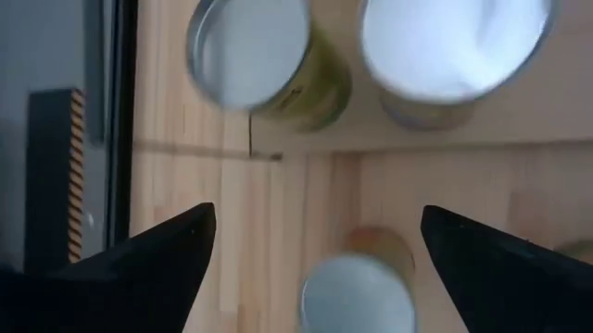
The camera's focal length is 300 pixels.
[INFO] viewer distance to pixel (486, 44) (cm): 10
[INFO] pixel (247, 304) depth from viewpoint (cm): 29
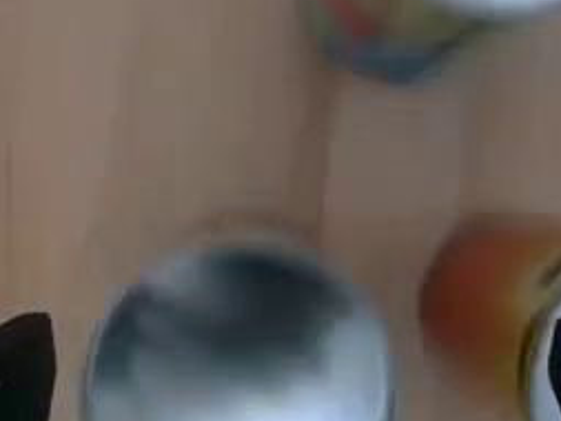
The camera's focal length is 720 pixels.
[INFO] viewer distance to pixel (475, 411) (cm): 25
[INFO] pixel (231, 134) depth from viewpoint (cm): 24
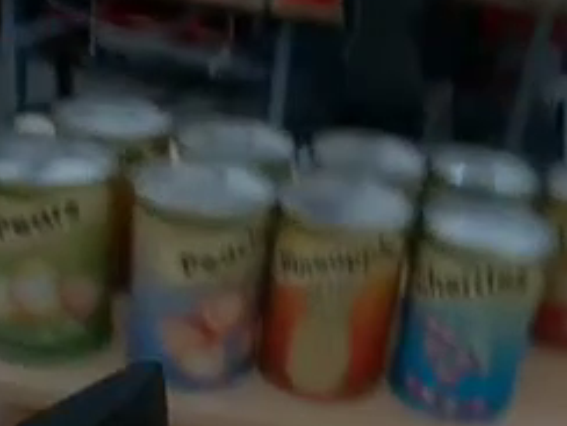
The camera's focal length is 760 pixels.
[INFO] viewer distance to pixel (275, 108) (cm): 340
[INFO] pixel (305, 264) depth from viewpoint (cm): 34
